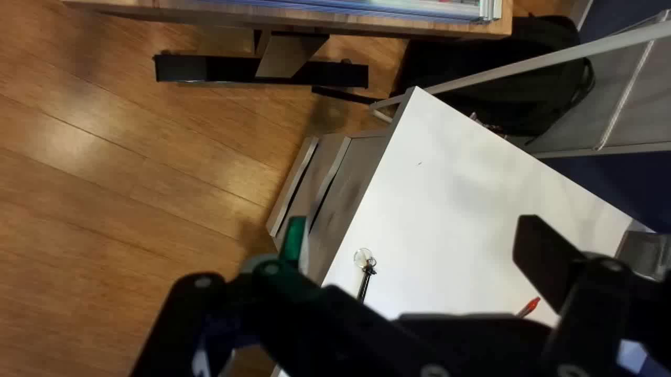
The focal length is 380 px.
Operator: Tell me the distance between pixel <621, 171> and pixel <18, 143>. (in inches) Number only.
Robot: 67.2
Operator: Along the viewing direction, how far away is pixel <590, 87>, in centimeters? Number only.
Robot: 119.1
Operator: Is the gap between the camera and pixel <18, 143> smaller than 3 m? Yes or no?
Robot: yes
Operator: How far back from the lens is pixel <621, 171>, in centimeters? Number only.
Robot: 100.7
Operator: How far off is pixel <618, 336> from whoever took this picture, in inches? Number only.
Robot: 3.2
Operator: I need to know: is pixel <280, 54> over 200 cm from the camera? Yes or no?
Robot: no
